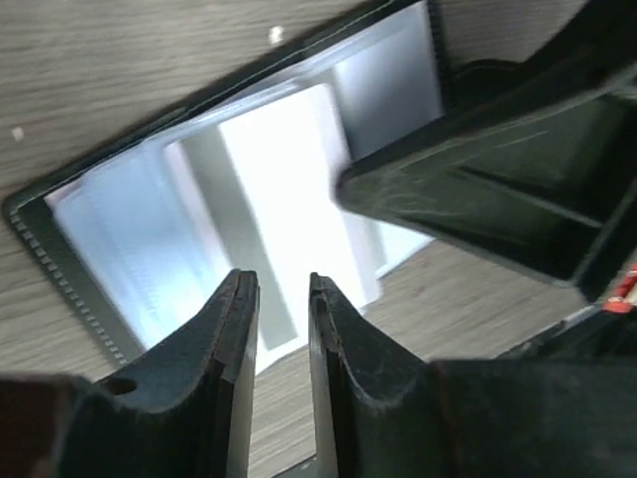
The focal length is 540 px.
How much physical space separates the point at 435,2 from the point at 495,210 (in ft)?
0.264

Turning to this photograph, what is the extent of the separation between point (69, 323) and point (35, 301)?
0.044 feet

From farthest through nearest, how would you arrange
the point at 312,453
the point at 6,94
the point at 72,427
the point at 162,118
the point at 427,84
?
the point at 312,453
the point at 427,84
the point at 162,118
the point at 6,94
the point at 72,427

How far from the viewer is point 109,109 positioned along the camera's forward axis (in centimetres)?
14.6

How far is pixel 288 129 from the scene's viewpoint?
17.2cm

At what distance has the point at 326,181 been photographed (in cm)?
18.8

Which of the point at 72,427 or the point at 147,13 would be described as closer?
the point at 72,427

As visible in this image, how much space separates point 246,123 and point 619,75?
103 mm

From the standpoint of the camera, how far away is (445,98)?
8.42 inches

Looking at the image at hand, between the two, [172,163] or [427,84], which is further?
[427,84]

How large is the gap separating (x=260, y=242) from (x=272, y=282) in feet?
0.056

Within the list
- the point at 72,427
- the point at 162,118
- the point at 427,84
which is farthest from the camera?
the point at 427,84

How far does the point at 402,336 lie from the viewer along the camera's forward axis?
0.861ft

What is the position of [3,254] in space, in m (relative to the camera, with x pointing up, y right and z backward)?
(-0.004, -0.087, -0.144)

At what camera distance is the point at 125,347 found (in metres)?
0.173

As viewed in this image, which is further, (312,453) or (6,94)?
(312,453)

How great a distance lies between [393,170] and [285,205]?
38 mm

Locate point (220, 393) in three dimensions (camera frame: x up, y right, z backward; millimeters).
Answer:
(-21, -13, -73)

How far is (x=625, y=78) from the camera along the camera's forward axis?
5.58 inches

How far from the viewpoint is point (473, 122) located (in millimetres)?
164

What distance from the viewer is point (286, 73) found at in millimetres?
170

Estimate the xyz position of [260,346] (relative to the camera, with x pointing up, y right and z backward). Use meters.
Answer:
(-0.039, -0.021, -0.198)

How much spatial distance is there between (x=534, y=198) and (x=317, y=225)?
0.234ft
